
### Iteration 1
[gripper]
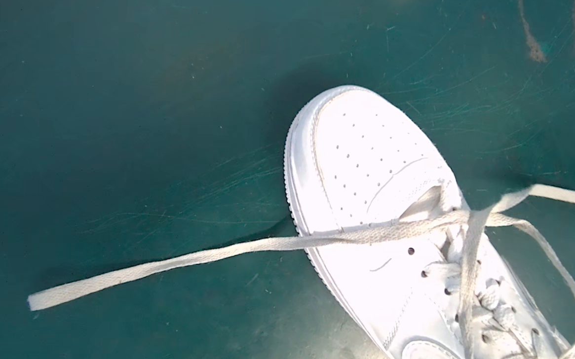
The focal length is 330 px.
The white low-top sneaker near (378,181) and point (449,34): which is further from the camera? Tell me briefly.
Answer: That's point (449,34).
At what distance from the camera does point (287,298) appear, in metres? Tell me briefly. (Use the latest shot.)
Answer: About 0.227 m from the camera.
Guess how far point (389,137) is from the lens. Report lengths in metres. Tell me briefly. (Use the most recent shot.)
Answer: 0.179 m from the camera.

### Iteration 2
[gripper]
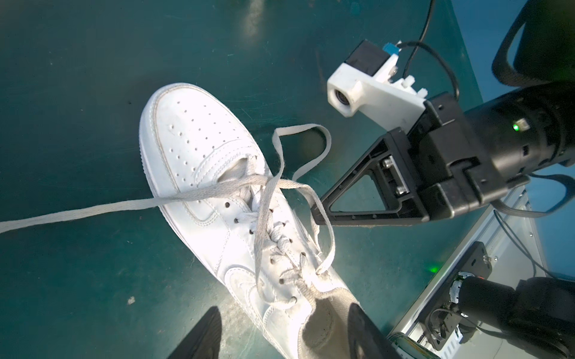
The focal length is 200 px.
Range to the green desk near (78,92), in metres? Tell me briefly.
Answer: It's roughly 0.165 m from the lens.
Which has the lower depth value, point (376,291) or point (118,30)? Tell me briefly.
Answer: Looks like point (118,30).
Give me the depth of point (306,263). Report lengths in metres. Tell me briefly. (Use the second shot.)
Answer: 0.139 m.

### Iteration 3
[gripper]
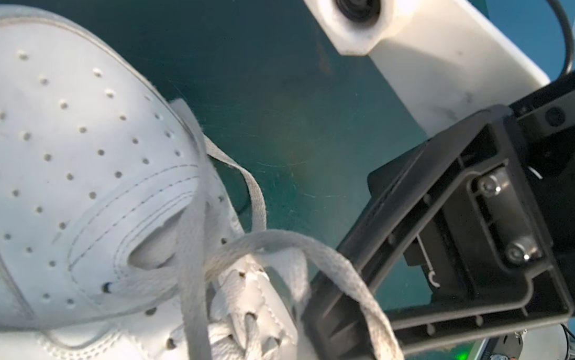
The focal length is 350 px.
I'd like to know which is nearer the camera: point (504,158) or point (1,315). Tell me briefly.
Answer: Looks like point (504,158).
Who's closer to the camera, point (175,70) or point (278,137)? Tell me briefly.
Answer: Point (175,70), it seems.
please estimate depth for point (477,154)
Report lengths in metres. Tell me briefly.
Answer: Approximately 0.099 m.
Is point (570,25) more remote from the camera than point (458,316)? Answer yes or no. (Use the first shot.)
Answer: yes
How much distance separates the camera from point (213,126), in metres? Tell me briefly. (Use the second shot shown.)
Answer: 0.151 m from the camera.
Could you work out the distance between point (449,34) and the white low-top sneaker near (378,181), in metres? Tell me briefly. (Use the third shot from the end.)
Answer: Estimated: 0.143 m.
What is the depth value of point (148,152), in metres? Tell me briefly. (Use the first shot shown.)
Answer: Maybe 0.234 m.
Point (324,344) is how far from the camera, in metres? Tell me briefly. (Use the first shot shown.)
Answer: Estimated at 0.225 m.
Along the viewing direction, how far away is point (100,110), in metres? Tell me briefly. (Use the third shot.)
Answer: That's 0.126 m.
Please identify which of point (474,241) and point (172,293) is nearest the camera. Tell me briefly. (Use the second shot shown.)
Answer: Point (172,293) is nearer the lens.
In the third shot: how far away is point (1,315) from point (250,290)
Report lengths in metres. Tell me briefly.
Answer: Somewhere around 0.072 m.
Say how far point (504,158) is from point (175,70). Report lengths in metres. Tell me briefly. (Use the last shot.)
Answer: Roughly 0.163 m in a straight line.
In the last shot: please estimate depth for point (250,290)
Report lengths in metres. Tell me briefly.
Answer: Maybe 0.132 m.
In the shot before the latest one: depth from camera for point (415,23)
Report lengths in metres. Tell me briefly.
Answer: Around 0.320 m.
